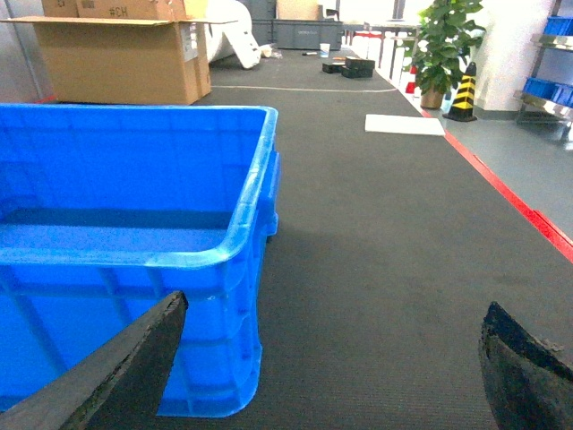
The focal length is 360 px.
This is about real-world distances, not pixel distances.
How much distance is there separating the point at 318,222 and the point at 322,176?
188mm

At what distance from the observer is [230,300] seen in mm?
232

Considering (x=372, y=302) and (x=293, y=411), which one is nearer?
(x=293, y=411)

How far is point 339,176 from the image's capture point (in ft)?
2.37

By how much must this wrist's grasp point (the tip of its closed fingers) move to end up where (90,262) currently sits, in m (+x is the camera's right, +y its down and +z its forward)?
(-0.118, -0.001, 0.091)

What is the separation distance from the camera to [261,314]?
15.20 inches

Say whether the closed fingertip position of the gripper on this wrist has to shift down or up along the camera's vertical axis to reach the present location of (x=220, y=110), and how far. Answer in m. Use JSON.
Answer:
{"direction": "up", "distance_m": 0.166}

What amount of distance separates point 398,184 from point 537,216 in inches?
9.16

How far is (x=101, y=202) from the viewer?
539mm

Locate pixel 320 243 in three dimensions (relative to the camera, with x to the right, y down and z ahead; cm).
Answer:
(3.8, 3.0, 50.7)

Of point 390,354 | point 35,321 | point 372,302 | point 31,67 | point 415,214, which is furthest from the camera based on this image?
point 31,67

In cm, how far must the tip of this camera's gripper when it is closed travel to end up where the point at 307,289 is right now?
32.7

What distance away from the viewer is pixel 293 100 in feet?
4.12

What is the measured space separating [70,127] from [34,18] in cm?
84.3

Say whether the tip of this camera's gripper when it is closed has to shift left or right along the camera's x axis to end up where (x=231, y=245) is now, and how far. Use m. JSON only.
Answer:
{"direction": "left", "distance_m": 0.045}

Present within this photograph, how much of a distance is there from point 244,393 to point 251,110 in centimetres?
33.0

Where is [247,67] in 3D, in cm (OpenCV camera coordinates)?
(-23.5, -79.6, 183.7)

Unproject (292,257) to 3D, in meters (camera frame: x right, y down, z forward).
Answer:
(-0.001, 0.047, 0.476)

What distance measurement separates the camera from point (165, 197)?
0.53 metres

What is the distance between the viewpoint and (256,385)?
30.9cm

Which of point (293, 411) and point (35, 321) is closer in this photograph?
point (35, 321)

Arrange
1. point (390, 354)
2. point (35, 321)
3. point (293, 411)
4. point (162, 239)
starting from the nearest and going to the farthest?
point (35, 321), point (293, 411), point (390, 354), point (162, 239)

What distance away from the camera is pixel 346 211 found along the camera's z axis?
592 mm

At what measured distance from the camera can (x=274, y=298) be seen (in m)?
0.41

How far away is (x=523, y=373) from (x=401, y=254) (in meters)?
0.42

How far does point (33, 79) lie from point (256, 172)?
1.32 metres

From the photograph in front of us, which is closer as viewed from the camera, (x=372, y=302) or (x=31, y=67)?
(x=372, y=302)
